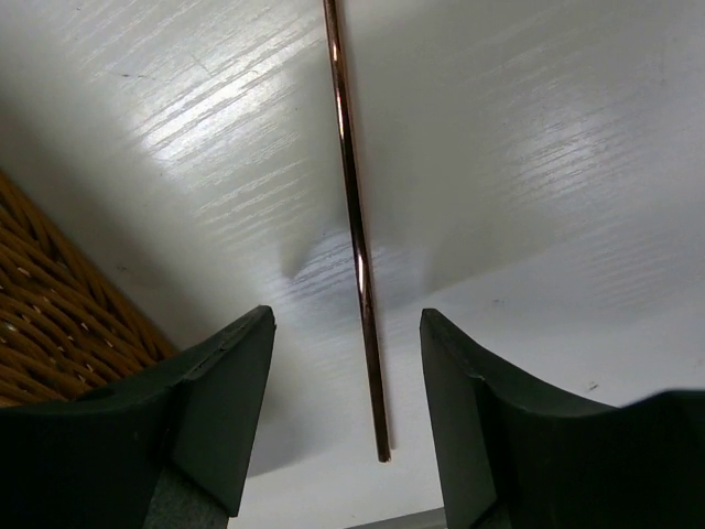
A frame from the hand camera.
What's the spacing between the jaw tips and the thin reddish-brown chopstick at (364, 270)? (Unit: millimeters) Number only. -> 17
